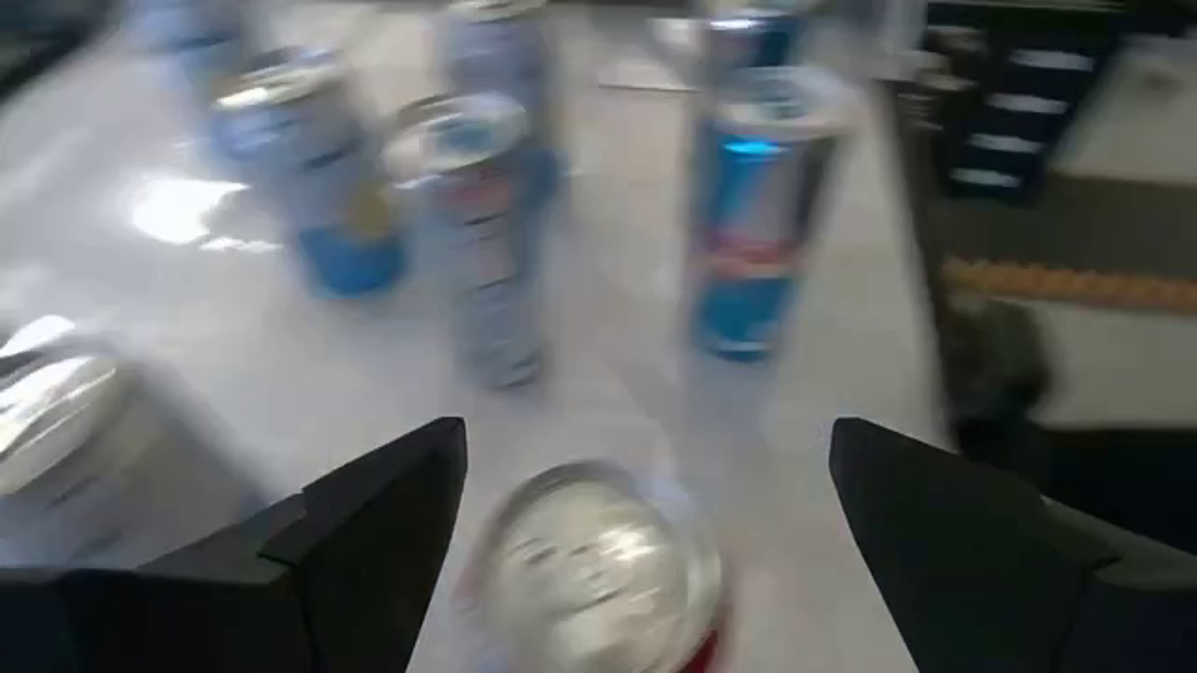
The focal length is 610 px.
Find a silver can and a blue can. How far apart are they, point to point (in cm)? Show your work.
Silver can: pixel (122, 486), depth ≈ 17.3 cm
Blue can: pixel (775, 122), depth ≈ 22.9 cm
Difference in the image plane ≈ 24.0 cm
Depth difference = 22.9 - 17.3 = 5.6 cm
Distance = √(difference in the image plane² + depth difference²) = √(24.0² + 5.6²) = 24.6 cm
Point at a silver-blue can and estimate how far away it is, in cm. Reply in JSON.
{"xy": [462, 143], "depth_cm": 22.4}
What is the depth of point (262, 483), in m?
0.29
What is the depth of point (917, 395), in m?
0.31
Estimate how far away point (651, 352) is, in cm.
33.3
